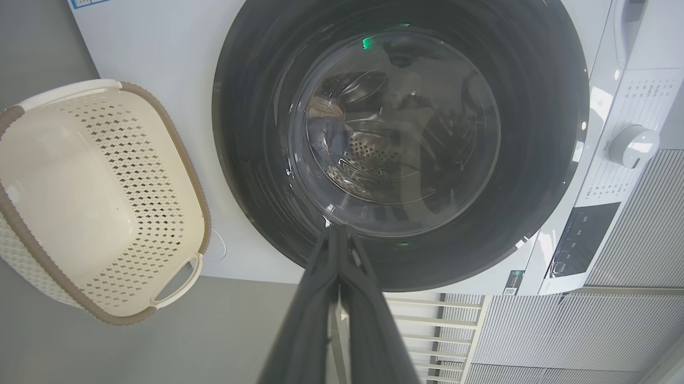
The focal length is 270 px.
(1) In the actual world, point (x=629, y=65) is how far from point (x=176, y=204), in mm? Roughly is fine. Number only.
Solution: 666
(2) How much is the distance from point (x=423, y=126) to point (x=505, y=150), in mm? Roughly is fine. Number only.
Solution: 113
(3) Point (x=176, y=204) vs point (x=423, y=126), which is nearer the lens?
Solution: point (x=423, y=126)
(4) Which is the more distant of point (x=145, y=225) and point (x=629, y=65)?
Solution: point (x=145, y=225)
